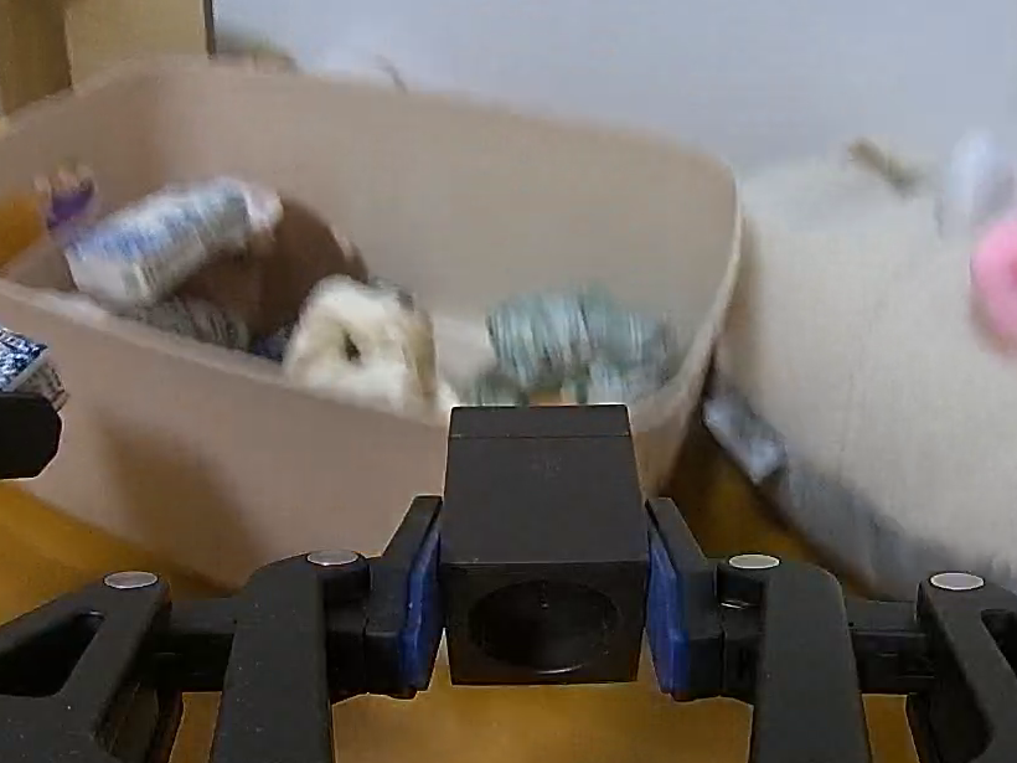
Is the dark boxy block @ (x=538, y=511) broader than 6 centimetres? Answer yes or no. No.
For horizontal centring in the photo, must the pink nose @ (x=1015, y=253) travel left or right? Left.
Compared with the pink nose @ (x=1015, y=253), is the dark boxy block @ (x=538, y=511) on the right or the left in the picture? Left.
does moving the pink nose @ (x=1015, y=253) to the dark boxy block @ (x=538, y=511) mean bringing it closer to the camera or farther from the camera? Closer.
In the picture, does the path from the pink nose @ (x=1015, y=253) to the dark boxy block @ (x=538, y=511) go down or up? Down.
